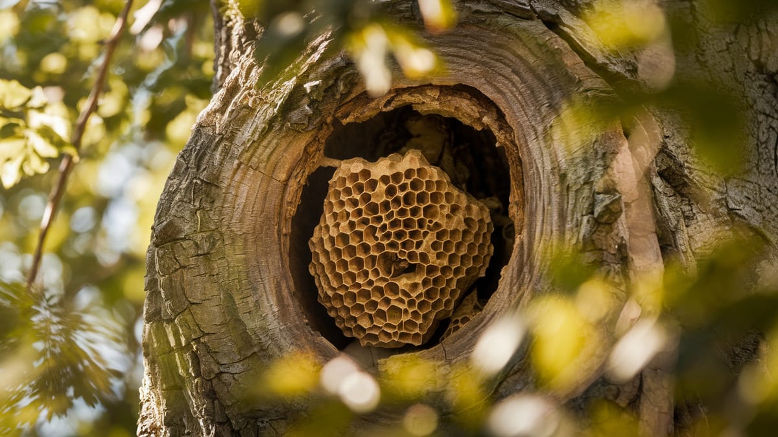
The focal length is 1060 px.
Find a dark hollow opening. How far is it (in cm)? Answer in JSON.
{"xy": [385, 141], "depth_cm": 49.0}
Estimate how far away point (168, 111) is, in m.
0.598
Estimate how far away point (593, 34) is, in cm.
38.2
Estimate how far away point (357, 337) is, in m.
0.446
